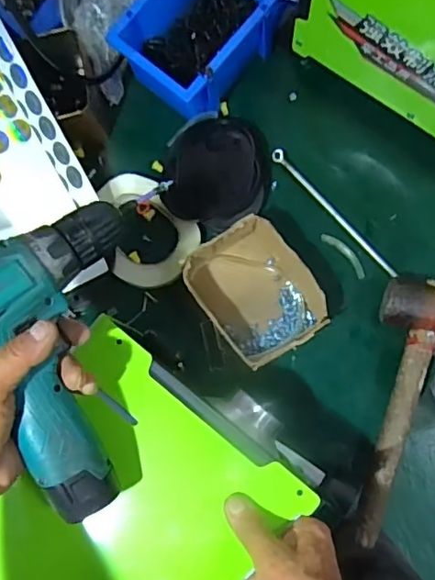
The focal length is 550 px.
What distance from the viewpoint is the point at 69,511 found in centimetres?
39.0

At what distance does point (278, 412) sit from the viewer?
0.586 metres

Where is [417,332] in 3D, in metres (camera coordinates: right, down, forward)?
(0.205, 0.044, 0.552)

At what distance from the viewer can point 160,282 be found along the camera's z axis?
23.67 inches

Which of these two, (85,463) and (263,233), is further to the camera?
(263,233)

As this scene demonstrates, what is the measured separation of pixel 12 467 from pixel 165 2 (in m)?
0.497

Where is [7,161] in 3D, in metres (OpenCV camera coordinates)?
(-0.216, -0.131, 0.592)

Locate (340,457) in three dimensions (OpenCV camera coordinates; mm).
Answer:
(132, 181, 568)

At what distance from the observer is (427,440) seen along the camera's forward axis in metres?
1.252

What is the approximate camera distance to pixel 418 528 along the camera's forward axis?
120.8 cm

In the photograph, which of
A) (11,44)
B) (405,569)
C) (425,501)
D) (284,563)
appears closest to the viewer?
(284,563)

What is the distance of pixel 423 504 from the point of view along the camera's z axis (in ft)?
4.011

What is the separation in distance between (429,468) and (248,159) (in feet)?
3.193

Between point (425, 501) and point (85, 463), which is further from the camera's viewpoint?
point (425, 501)

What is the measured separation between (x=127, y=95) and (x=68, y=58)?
76 mm

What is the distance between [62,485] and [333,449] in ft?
0.998

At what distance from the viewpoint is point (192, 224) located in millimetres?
612

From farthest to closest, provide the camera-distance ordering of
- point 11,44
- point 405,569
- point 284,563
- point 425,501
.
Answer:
1. point 425,501
2. point 405,569
3. point 11,44
4. point 284,563

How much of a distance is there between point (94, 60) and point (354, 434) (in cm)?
49.4

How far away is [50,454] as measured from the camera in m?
0.385

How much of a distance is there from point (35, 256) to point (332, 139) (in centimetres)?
38.4

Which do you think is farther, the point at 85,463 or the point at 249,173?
the point at 249,173

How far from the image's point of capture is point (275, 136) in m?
0.636
